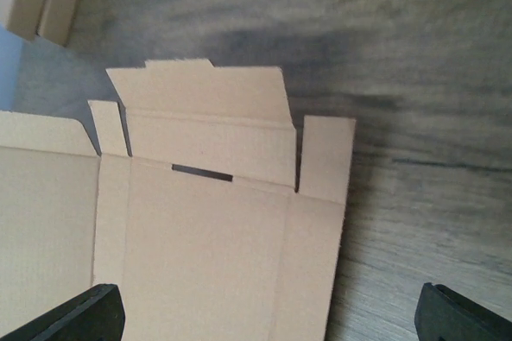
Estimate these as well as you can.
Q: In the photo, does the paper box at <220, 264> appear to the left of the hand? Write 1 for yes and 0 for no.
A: 1
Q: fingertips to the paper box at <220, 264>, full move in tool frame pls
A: 3.1 cm to the left, 6.7 cm down and 10.1 cm forward
